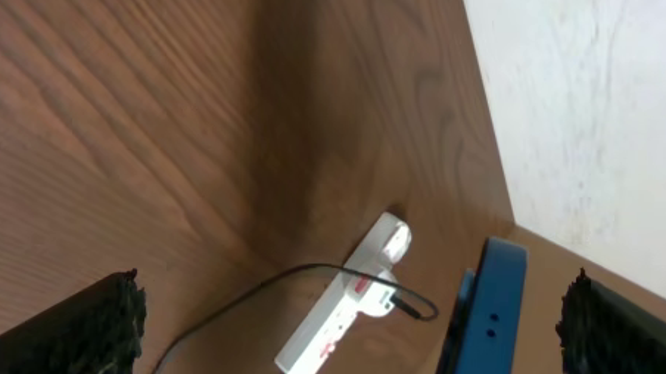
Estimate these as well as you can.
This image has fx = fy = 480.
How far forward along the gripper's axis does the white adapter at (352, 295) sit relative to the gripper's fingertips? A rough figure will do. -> Approx. 31 centimeters
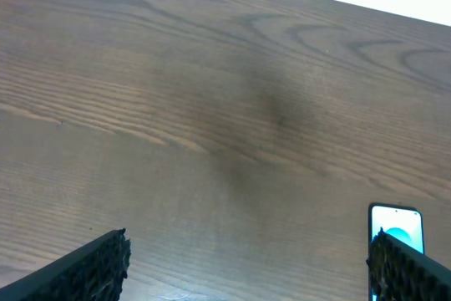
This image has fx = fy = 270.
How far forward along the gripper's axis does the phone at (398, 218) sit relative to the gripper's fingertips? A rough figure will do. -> Approx. 23 centimeters
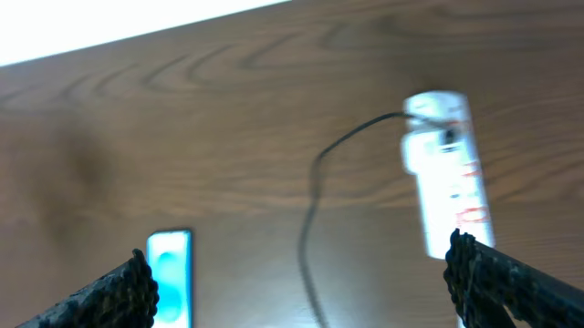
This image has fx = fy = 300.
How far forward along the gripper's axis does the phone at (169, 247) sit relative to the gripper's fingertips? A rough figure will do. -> Approx. 29 centimeters
